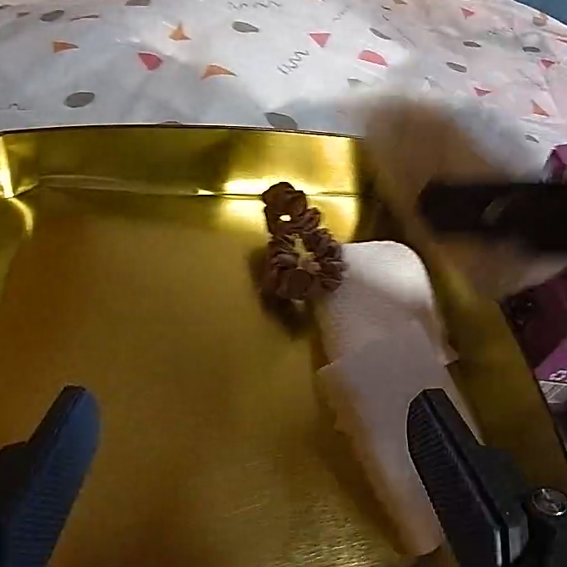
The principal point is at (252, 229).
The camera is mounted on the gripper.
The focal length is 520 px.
What are the camera-frame x, y, z coordinates of the brown scrunchie, in centimetres? The axes are x right, y down, z forward.
[2.7, -0.4, 29.3]
